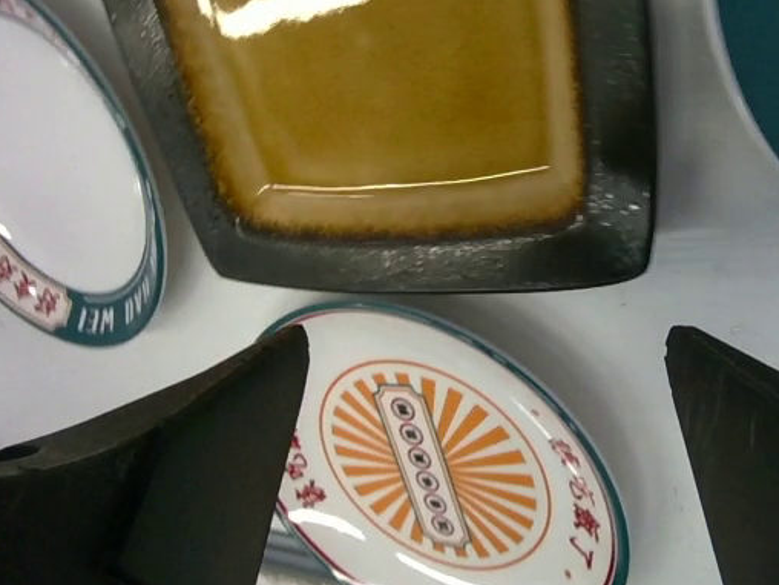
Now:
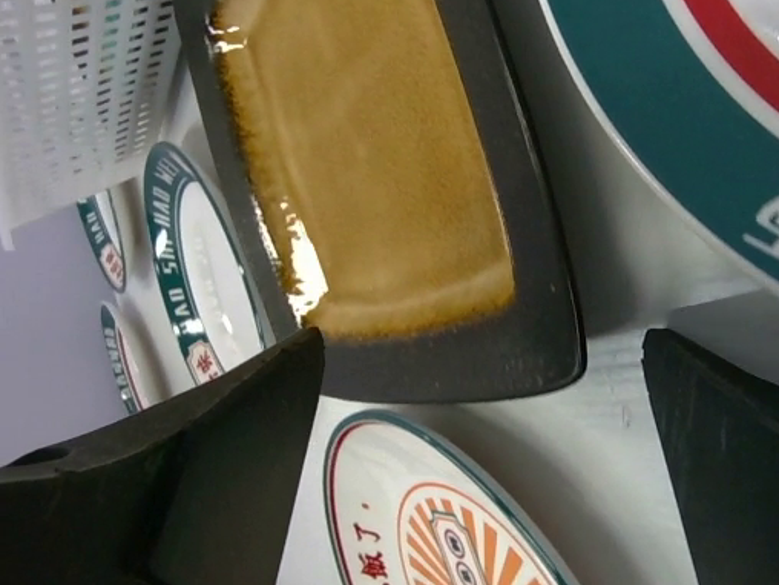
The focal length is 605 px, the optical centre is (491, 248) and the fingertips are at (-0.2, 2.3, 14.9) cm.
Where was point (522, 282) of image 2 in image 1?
[591, 199]
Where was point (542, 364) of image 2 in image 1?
[596, 266]
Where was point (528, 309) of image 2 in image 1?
[591, 222]
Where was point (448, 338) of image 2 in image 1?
[475, 239]
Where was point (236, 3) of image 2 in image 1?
out of view
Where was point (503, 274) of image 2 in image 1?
[552, 187]
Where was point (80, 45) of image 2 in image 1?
out of view
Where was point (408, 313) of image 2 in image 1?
[411, 213]
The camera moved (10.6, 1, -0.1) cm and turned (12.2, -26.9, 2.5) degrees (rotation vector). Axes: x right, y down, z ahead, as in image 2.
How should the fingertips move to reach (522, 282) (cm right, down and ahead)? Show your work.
Match in image 1: (591, 199)
Lens distortion: small
Without the rotation = (591, 199) rotated by (-12.2, 26.9, -2.5) degrees = (938, 322)
Parallax in x = 938 − 522 = 416 px
Pixels from centre = 938 − 491 = 447 px
Depth = (focal length × move right − pixels from centre × move ahead) ÷ parallax = (605 × 10.6 − 447 × (-0.1)) ÷ 416 = (6413 − (-44.7)) ÷ 416 = 6457.7 ÷ 416 = 15.5 cm
Right of the camera = (x − centre x) × depth ÷ focal length = (522 − 491) × 15.5 ÷ 605 = 0.8 cm
Down from the camera = (y − centre y) × depth ÷ focal length = (282 − 248) × 15.5 ÷ 605 = 0.9 cm
Offset = (right, down, depth) − fingertips = (0.8, 0.9, 15.5) − (-0.2, 2.3, 14.9) = (1.0, -1.4, 0.6) cm
Is that point where the fingertips would close? maybe
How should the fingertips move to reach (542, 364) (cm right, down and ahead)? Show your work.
Match in image 1: (596, 266)
Lens distortion: small
Without the rotation = (596, 266) rotated by (-12.2, 26.9, -2.5) degrees = (959, 407)
Parallax in x = 959 − 542 = 417 px
Pixels from centre = 959 − 491 = 468 px
Depth = (focal length × move right − pixels from centre × move ahead) ÷ parallax = (605 × 10.6 − 468 × (-0.1)) ÷ 417 = (6413 − (-46.8)) ÷ 417 = 6459.8 ÷ 417 = 15.5 cm
Right of the camera = (x − centre x) × depth ÷ focal length = (542 − 491) × 15.5 ÷ 605 = 1.3 cm
Down from the camera = (y − centre y) × depth ÷ focal length = (364 − 248) × 15.5 ÷ 605 = 3.0 cm
Offset = (right, down, depth) − fingertips = (1.3, 3.0, 15.5) − (-0.2, 2.3, 14.9) = (1.5, 0.7, 0.6) cm
Is that point where the fingertips would close? yes
